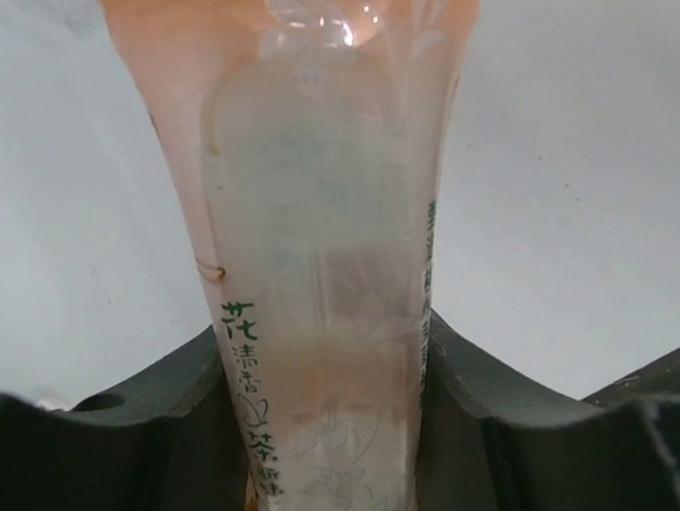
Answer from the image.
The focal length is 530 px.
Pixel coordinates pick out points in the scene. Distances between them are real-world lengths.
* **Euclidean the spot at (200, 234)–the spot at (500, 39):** 304 mm
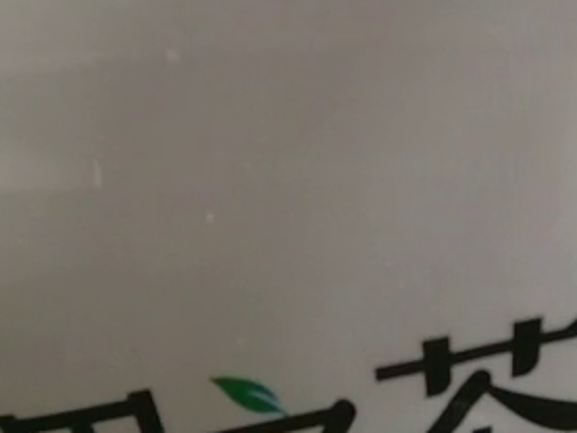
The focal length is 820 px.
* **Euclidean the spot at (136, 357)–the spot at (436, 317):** 18 mm
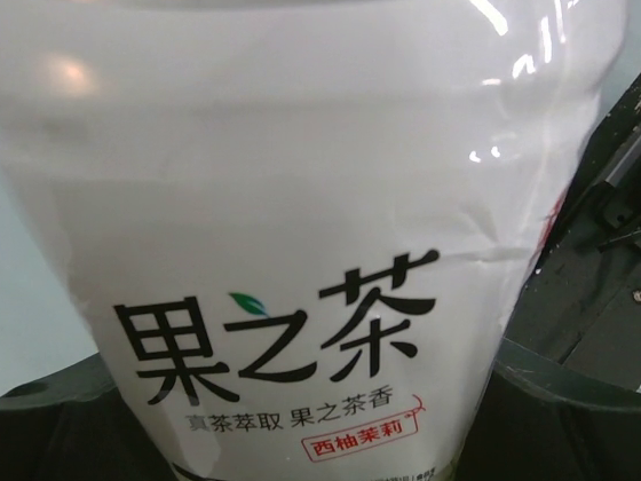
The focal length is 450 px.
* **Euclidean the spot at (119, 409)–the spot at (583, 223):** 387 mm
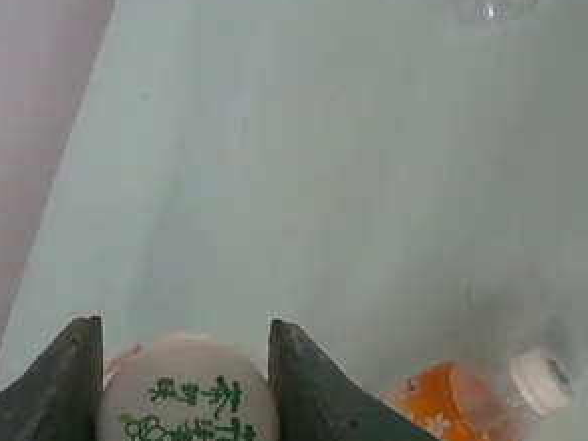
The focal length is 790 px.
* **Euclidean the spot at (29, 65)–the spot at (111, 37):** 97 mm
